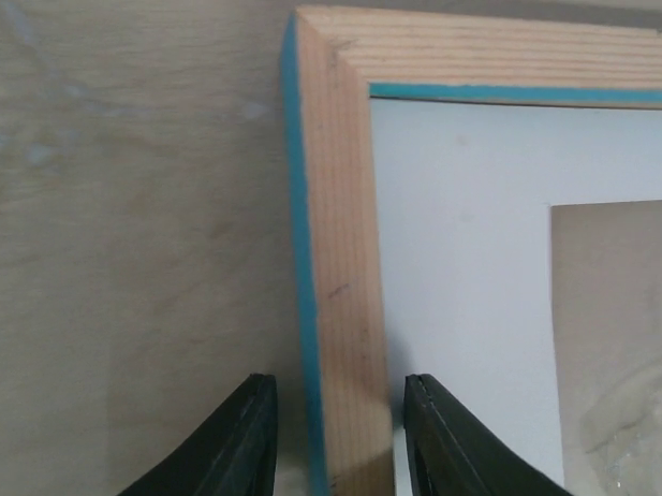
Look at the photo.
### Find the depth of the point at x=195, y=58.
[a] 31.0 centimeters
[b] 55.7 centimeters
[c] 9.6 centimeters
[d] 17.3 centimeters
c

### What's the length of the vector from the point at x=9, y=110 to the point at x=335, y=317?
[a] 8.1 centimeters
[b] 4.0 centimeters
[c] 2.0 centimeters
a

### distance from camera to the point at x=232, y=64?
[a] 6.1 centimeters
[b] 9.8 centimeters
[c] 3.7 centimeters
b

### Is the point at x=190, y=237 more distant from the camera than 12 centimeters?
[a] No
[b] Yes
a

